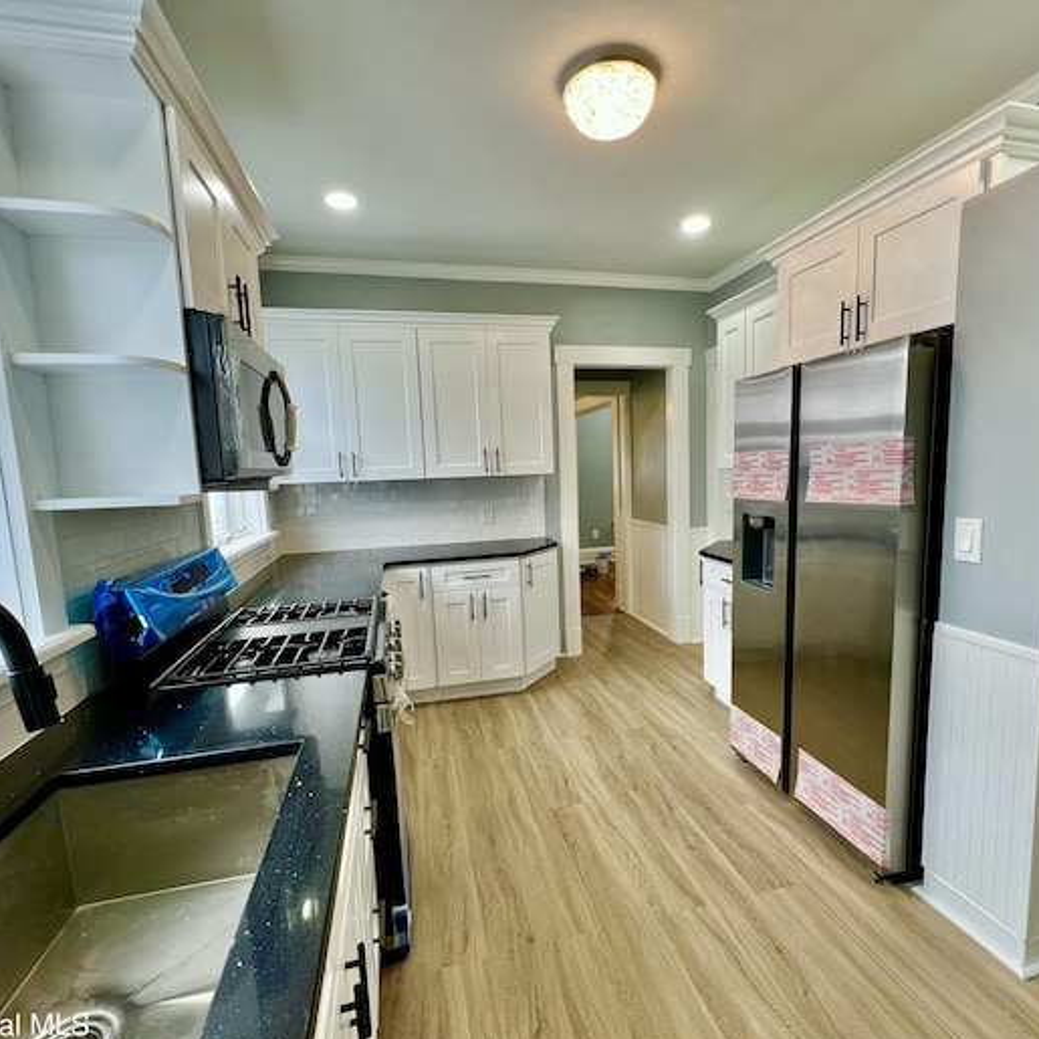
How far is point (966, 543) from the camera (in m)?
1.471
